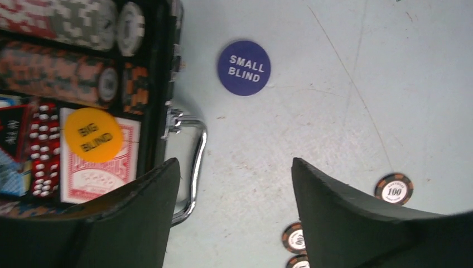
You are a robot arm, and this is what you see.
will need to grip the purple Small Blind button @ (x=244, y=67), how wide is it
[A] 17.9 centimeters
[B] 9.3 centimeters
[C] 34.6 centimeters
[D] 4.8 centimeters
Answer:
[D]
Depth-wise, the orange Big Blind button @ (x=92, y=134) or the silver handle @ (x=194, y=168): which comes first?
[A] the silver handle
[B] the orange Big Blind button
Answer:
[B]
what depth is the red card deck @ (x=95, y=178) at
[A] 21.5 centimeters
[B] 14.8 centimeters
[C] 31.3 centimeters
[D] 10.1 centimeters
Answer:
[A]
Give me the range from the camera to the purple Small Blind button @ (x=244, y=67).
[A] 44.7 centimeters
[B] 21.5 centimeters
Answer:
[B]
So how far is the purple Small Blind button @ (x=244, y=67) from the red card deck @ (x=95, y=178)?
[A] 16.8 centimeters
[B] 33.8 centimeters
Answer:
[A]
